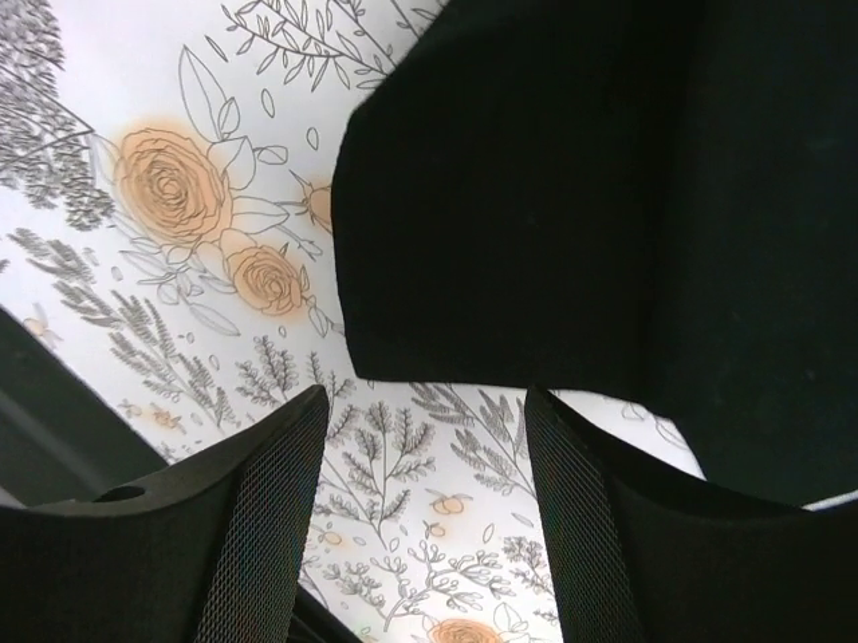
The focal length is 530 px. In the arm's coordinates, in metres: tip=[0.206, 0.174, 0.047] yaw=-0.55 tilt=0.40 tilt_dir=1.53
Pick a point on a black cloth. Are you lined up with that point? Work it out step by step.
Black cloth: at (597, 194)
Where the gripper would land: (445, 337)
Error right in the picture ≈ 0.042 m
Error up in the picture ≈ 0.050 m
Picture right, in the arm's axes = (cos(yaw), sin(yaw)) = (cos(-0.55), sin(-0.55)) = (0.853, -0.523)
Picture up, in the arm's axes = (-sin(yaw), cos(yaw)) = (0.523, 0.853)
Move = error right × picture right + error up × picture up = 0.042 × (0.853, -0.523) + 0.050 × (0.523, 0.853) = (0.062, 0.021) m
Goal = tip + move = (0.206, 0.174) + (0.062, 0.021) = (0.268, 0.195) m
Length of the move = √(0.062² + 0.021²) = 0.065 m
Lined up (within 0.02 m)? 0.065 ≥ 0.02, so no
